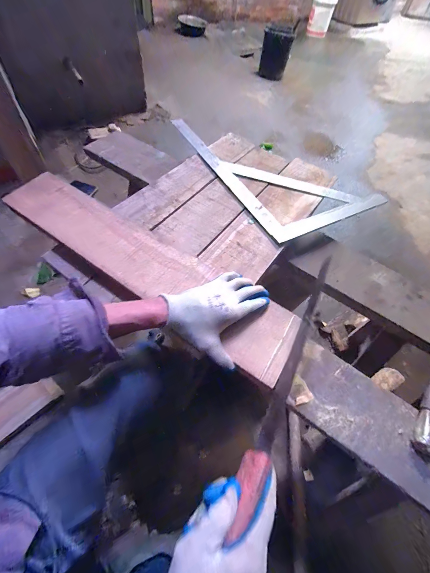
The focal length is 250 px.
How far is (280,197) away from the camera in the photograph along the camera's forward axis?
679 mm

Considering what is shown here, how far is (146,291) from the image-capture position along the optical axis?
1.472ft

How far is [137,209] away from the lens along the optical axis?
1.996ft

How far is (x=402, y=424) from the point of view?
1.396 ft

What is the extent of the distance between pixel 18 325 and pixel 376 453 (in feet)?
1.786

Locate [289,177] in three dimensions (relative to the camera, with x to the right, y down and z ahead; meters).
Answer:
(0.217, -0.316, 0.727)

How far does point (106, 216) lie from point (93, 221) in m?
0.029

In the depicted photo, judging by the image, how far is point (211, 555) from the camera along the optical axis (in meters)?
0.220

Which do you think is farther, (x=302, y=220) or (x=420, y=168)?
(x=420, y=168)

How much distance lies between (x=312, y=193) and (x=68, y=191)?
0.613m

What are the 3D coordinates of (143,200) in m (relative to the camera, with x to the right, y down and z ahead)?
(-0.177, -0.213, 0.620)

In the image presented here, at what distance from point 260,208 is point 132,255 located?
339 millimetres

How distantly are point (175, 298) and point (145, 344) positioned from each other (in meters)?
0.105

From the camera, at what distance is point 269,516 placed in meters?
0.242

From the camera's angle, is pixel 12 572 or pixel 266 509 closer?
pixel 266 509

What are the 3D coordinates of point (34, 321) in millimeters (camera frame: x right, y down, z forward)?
(-218, 43, 304)

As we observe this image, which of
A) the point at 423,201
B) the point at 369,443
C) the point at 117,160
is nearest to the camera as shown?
the point at 369,443

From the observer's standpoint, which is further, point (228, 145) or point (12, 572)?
point (228, 145)

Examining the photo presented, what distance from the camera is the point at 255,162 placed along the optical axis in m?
0.740

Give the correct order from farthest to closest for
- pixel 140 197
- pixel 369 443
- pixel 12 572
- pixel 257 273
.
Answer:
1. pixel 140 197
2. pixel 257 273
3. pixel 369 443
4. pixel 12 572

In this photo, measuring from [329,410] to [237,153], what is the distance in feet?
2.370

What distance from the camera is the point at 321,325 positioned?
105.7 centimetres

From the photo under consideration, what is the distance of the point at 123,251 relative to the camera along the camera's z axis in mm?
490
